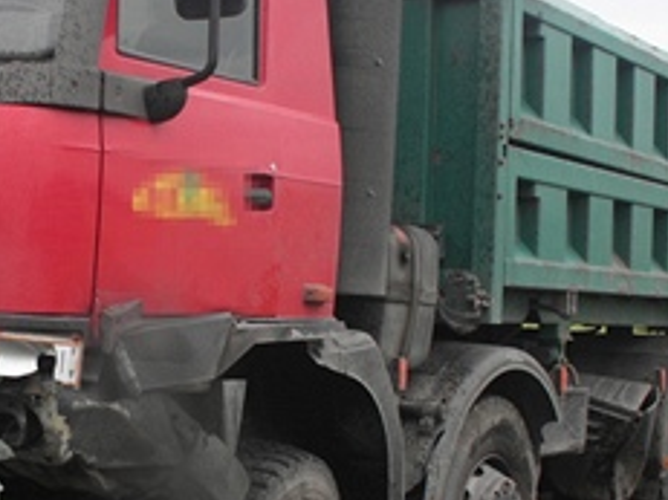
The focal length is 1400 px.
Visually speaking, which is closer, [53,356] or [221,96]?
[53,356]

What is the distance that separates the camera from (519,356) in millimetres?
5355

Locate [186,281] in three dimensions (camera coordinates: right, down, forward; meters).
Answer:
(-0.39, 0.08, 3.67)

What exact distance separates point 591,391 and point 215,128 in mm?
3278

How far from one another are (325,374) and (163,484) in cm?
89

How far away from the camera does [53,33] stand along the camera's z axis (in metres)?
3.35

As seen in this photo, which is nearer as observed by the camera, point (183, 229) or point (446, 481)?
point (183, 229)

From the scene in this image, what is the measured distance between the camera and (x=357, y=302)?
15.4 ft

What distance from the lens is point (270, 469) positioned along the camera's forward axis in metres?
3.99

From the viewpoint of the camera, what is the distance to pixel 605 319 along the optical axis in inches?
257

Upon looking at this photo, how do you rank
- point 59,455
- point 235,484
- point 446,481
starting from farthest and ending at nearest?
point 446,481
point 235,484
point 59,455

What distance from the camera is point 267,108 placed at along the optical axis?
4.09 m

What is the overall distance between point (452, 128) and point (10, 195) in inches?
97.1

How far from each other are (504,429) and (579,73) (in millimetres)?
1614

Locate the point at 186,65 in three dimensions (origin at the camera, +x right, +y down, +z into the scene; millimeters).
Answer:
(-396, -498, 3760)

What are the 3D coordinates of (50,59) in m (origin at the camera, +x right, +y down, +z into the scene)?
(-0.68, -0.46, 3.30)

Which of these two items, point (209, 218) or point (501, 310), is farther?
point (501, 310)

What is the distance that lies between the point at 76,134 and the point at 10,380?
61 centimetres

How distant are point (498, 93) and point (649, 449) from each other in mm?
2454

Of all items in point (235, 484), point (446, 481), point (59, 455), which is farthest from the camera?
point (446, 481)

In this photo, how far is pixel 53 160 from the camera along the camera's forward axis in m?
3.24

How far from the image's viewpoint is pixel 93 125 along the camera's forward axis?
11.0 ft

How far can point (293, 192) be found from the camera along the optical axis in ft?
13.7
